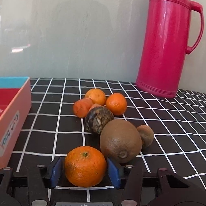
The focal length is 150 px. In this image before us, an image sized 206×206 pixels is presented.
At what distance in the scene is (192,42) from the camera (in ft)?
1.555

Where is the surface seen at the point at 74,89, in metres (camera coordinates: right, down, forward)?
(-0.068, -0.034, 0.364)

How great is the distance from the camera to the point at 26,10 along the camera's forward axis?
35.0cm

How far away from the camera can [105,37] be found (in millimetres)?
433

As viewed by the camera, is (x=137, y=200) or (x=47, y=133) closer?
(x=137, y=200)

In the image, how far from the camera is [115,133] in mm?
163

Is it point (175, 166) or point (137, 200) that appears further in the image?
point (175, 166)

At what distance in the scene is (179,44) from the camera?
0.355 m

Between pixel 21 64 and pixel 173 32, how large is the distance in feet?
1.465

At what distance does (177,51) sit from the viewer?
0.362 m

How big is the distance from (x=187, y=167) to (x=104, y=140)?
0.129 meters

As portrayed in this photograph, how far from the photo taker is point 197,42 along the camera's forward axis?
1.144 ft

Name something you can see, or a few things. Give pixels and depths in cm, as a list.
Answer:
- kiwi (120, 140): 15.5 cm
- mandarin (85, 167): 11.7 cm
- tabletop (176, 137): 24.1 cm

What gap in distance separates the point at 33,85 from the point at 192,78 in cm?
57.1

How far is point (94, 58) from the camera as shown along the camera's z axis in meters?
0.456

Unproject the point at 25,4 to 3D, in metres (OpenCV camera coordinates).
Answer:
(-0.214, -0.305, 0.340)

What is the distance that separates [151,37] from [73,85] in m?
0.249

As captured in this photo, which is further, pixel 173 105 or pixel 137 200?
pixel 173 105
